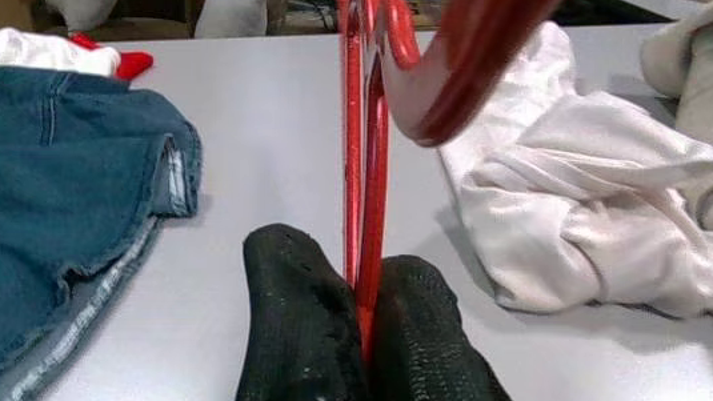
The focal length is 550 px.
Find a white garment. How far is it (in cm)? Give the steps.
Location: (575, 219)
Edges: (524, 310), (667, 127)
Apparent span = sqrt((667 - 524)^2 + (310 - 127)^2) = 232 px
Actual span ≈ 11.5 cm
Depth = focal length * actual span / apparent span = 550 * 11.5 / 232 = 27.3 cm
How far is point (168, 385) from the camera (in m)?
0.233
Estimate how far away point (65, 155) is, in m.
0.348
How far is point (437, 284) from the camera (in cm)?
8.1
